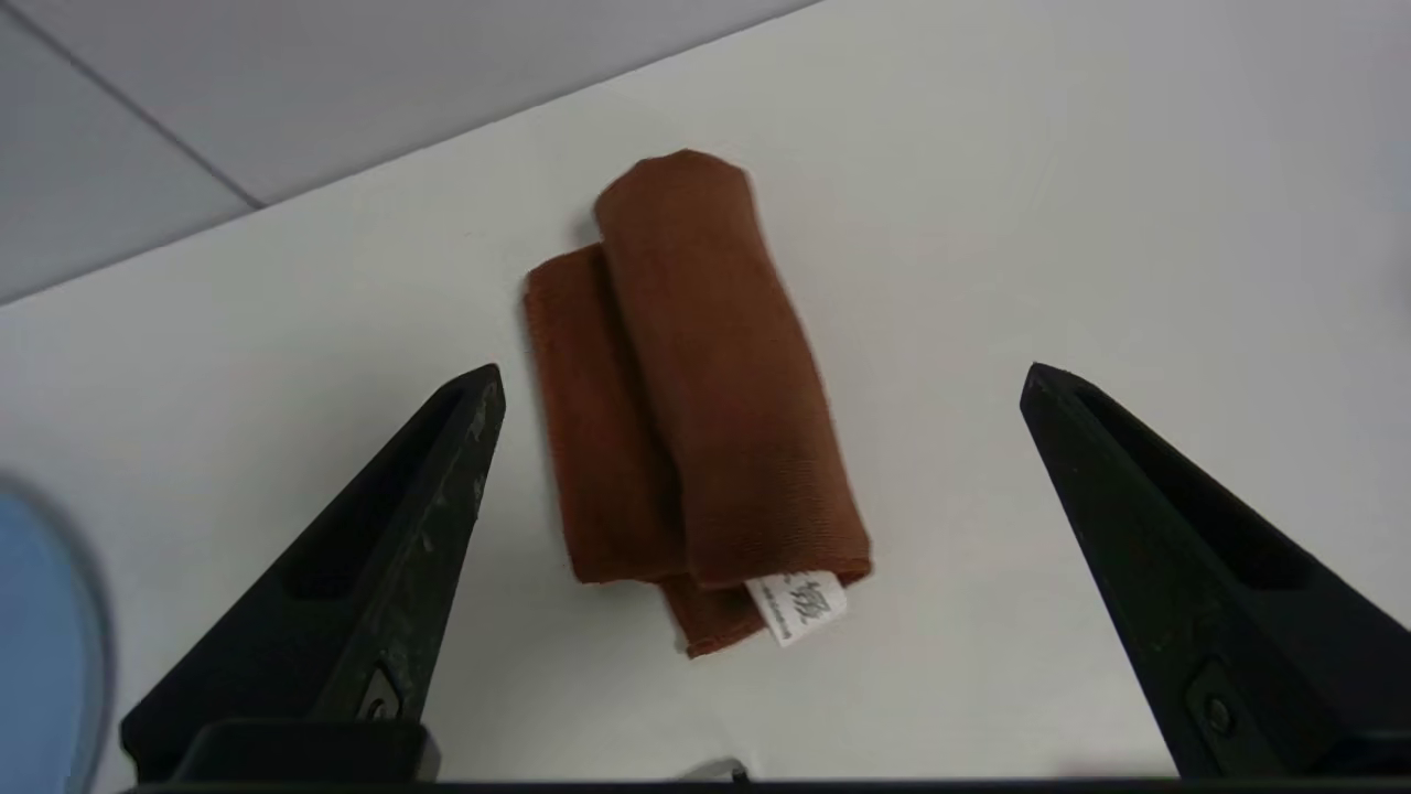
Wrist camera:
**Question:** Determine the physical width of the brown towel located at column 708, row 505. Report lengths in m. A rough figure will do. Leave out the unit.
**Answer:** 0.10

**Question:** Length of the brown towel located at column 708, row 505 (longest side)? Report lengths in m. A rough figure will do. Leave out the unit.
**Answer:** 0.17

